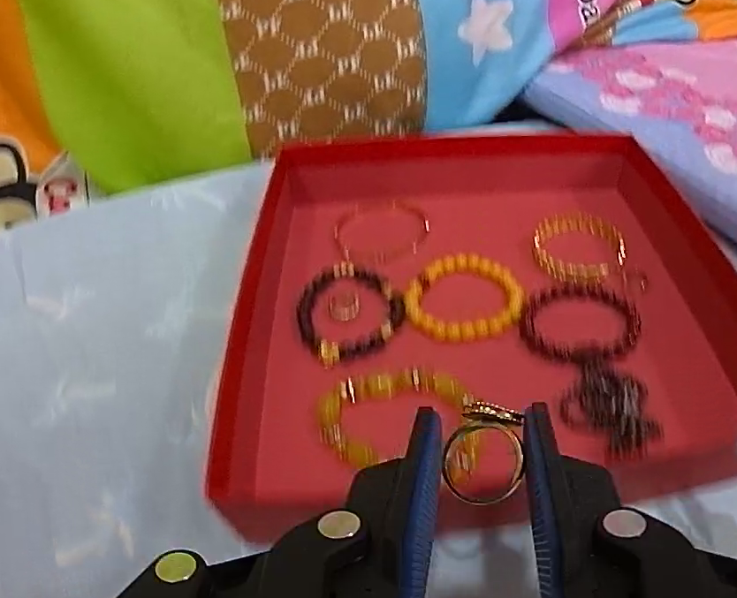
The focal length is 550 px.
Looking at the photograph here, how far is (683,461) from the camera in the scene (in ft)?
0.547

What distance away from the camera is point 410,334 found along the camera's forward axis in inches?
11.06

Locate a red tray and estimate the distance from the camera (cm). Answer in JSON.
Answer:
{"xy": [736, 316], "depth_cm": 22.1}

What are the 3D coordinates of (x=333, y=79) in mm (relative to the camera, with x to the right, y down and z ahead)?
(-29, -155, 366)

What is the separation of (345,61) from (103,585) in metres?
0.348

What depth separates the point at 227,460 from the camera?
198 mm

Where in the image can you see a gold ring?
(480,457)

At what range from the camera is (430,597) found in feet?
0.603

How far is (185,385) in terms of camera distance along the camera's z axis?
0.892ft

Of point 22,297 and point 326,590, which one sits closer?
point 326,590

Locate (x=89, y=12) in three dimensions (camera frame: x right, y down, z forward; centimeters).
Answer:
(-19.5, -18.1, 29.1)

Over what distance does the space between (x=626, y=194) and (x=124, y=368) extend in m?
0.341

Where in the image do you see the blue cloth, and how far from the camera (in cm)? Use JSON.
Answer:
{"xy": [20, 369], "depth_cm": 29.0}

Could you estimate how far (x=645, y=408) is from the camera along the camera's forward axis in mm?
228

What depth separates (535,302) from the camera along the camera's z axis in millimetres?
282

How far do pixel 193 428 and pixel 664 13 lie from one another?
602 millimetres

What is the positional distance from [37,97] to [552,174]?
14.71 inches

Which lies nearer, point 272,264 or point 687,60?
point 272,264

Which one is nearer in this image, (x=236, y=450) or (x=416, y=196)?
(x=236, y=450)

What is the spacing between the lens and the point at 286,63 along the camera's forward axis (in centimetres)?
35.4
